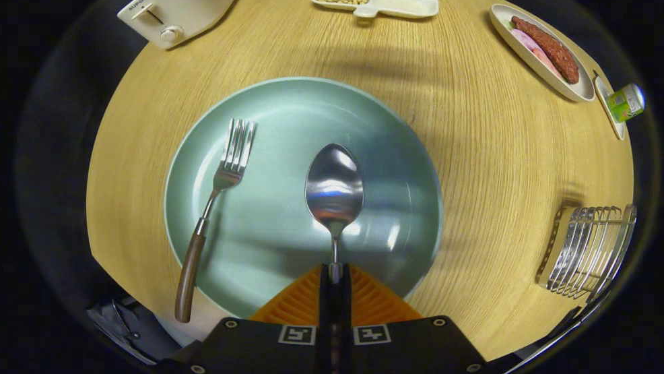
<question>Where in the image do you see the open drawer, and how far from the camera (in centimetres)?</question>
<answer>No open drawer in view, so I can't say.</answer>
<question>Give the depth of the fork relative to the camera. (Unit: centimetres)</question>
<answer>17 cm or so.</answer>
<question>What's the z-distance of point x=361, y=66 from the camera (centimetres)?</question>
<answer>The camera is 18 cm from point x=361, y=66.</answer>
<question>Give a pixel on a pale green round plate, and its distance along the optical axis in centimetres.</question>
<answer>x=277, y=130, 17 cm</answer>
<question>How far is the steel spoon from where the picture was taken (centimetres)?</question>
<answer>The camera is 16 cm from the steel spoon.</answer>
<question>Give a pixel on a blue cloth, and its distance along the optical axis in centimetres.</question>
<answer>There isn't a blue cloth in this view.</answer>
